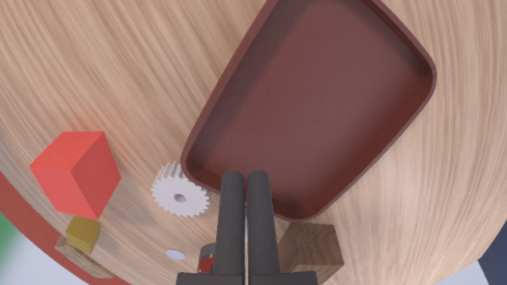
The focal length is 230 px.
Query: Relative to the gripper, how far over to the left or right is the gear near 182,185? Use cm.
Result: My estimate is 4.7 centimeters to the left.
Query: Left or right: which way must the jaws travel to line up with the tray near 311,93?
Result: Right, no doubt.
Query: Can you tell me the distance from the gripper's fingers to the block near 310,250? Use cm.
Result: The fingertips are 11.9 centimeters from the block near 310,250.
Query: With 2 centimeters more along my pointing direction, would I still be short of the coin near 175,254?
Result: yes
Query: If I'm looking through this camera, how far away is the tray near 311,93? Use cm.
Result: The depth is 14.2 centimeters.
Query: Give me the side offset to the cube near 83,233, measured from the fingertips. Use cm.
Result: That's 19.0 centimeters to the left.
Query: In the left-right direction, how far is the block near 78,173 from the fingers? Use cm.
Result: About 11.5 centimeters to the left, I think.
